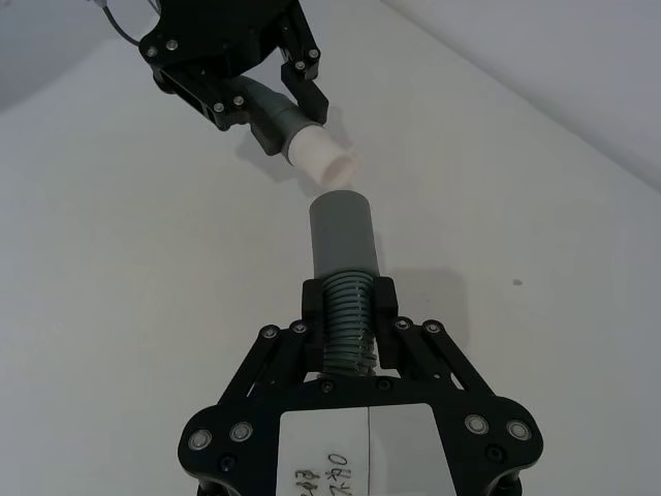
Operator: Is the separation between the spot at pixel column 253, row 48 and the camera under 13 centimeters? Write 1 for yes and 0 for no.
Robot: 0
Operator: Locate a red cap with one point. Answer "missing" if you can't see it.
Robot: missing
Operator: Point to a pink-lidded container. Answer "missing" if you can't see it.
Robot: missing
